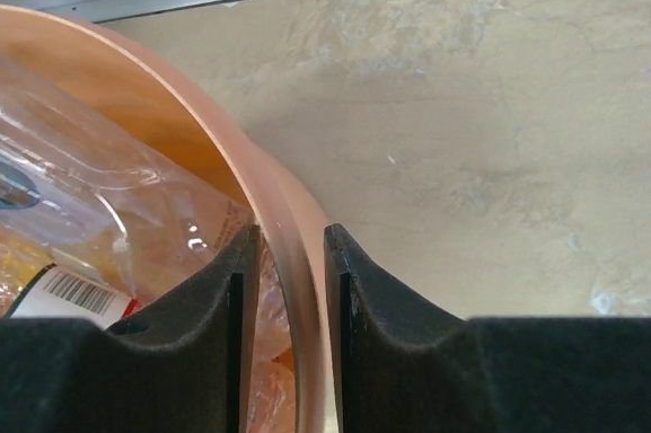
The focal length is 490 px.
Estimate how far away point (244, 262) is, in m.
0.113
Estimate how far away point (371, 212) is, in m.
0.364
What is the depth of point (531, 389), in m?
0.032
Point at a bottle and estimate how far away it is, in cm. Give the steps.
Position in the image: (17, 155)
Opposite edges: (0, 232), (69, 96)
Apparent size = √((69 − 0)² + (232 − 96)²) = 153 px
Actual size ≈ 5.4 cm
Depth = focal length × actual size ÷ apparent size = 490 × 5.4 ÷ 153 = 17.3 cm
